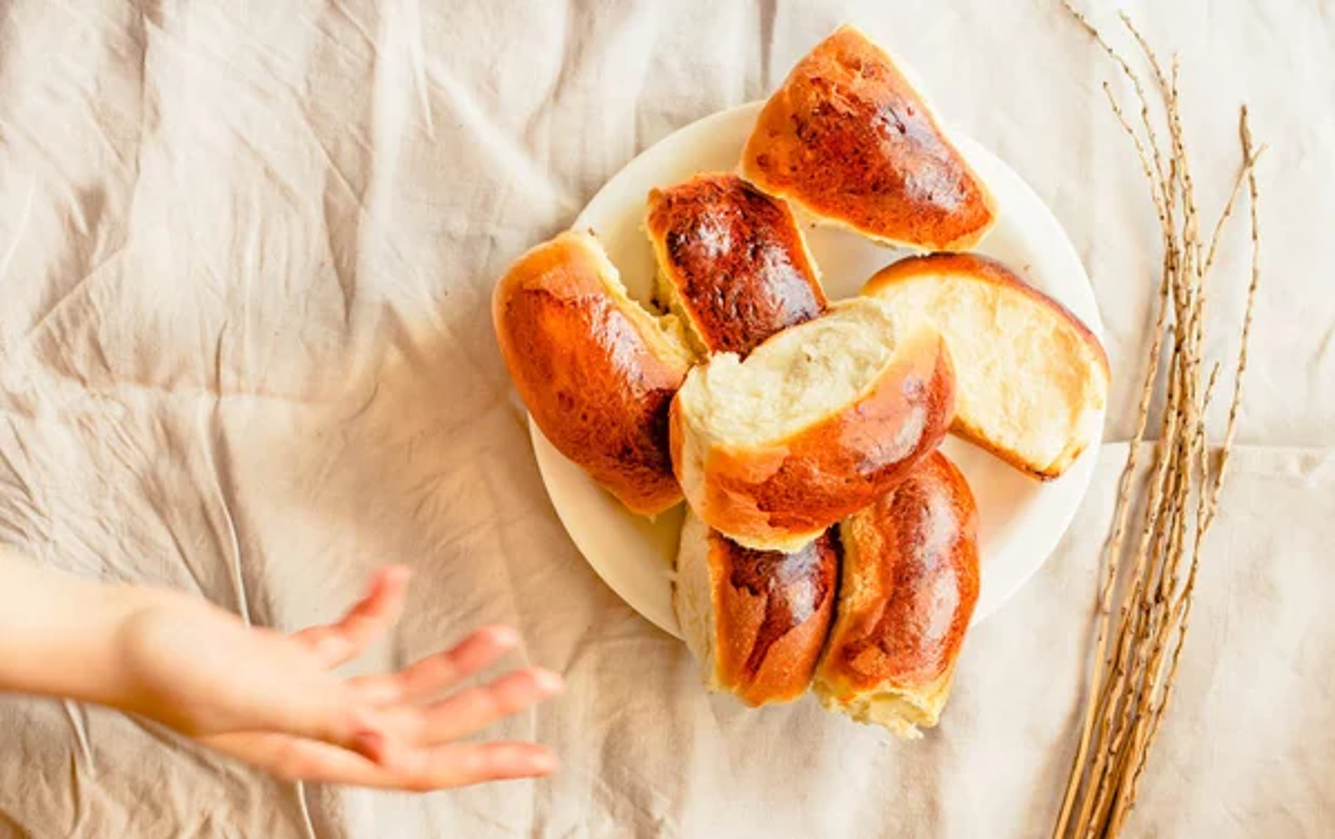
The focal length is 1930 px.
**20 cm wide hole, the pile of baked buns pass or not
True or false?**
False

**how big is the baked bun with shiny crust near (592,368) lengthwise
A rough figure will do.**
~12 cm

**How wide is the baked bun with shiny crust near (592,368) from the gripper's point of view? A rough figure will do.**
~7 cm

